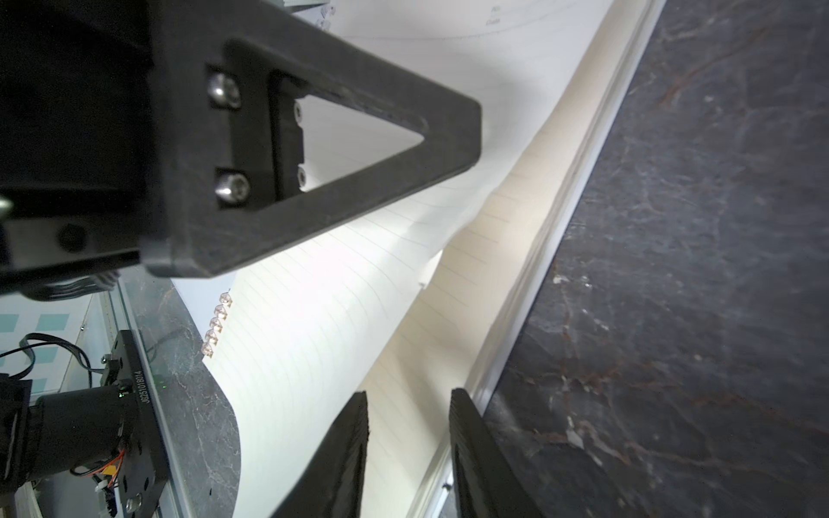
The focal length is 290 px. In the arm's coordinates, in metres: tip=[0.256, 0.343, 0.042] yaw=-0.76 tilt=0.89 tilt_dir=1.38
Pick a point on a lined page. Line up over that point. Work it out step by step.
Lined page: pixel (324, 301)
Where the gripper would land: (447, 400)
Gap right in the image ~ -0.061 m
Gap up in the image ~ 0.039 m
Image right, in the arm's axes = (cos(yaw), sin(yaw)) = (cos(-0.76), sin(-0.76)) = (0.725, -0.689)
Image up, in the arm's axes = (-sin(yaw), cos(yaw)) = (0.689, 0.725)
Move = gap right * image right + gap up * image up = -0.061 * (0.725, -0.689) + 0.039 * (0.689, 0.725) = (-0.017, 0.070) m
Target = tip + move = (0.256, 0.343) + (-0.017, 0.070) = (0.239, 0.413) m
Distance to move = sqrt((-0.017)**2 + 0.070**2) = 0.072 m
Already lined up (within 0.02 m)? 0.072 >= 0.02, so no
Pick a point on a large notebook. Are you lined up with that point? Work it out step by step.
Large notebook: pixel (536, 51)
Where the gripper would land: (447, 400)
Gap right in the image ~ 0.048 m
Gap up in the image ~ 0.123 m
Image right, in the arm's axes = (cos(yaw), sin(yaw)) = (cos(-0.76), sin(-0.76)) = (0.725, -0.689)
Image up, in the arm's axes = (-sin(yaw), cos(yaw)) = (0.689, 0.725)
Move = gap right * image right + gap up * image up = 0.048 * (0.725, -0.689) + 0.123 * (0.689, 0.725) = (0.120, 0.056) m
Target = tip + move = (0.256, 0.343) + (0.120, 0.056) = (0.376, 0.399) m
Distance to move = sqrt(0.120**2 + 0.056**2) = 0.132 m
Lined up (within 0.02 m)? 0.132 >= 0.02, so no
